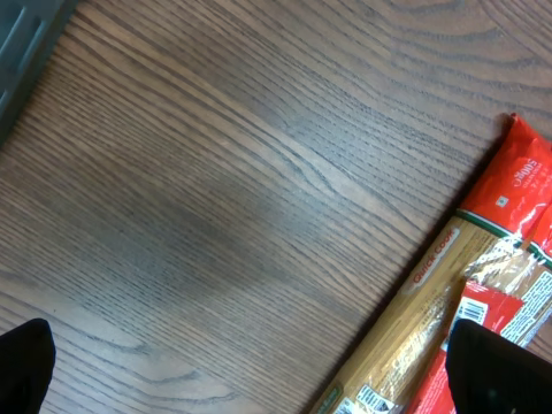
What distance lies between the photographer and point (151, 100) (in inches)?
8.52

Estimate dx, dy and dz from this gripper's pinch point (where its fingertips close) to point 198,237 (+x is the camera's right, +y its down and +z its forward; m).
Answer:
(-0.040, -0.015, 0.138)

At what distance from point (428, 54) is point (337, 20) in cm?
5.9

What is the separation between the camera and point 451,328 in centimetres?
21.7

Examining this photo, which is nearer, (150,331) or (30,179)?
(30,179)

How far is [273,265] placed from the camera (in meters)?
0.24

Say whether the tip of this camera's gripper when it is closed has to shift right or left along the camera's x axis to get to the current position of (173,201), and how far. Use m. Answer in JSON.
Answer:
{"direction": "left", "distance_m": 0.055}

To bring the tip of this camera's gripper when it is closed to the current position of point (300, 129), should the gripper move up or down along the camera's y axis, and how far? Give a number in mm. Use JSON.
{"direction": "up", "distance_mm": 81}

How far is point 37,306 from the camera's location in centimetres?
22.7

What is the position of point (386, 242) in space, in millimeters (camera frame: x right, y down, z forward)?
(71, 23, 249)

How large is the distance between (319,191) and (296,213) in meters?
0.02

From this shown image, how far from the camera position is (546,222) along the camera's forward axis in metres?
0.22

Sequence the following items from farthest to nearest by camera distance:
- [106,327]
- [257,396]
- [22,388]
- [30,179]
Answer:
[257,396] → [106,327] → [30,179] → [22,388]

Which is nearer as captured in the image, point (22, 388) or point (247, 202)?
point (22, 388)

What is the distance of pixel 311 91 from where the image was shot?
0.746 ft

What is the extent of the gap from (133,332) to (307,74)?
19.7cm

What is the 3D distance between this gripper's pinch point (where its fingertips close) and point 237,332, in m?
0.16

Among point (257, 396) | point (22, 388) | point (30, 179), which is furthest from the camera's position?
point (257, 396)

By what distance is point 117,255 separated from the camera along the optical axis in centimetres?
22.8

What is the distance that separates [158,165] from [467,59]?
0.20 meters

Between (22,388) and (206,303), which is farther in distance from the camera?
(206,303)

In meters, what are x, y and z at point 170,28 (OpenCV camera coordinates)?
(-0.061, -0.104, 0.211)

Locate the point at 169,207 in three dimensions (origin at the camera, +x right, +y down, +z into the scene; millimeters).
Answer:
(-66, 0, 228)

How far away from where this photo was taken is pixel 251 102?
0.22 metres

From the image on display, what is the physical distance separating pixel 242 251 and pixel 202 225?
0.03m

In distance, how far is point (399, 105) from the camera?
23.6 centimetres

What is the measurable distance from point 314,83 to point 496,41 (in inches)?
4.50
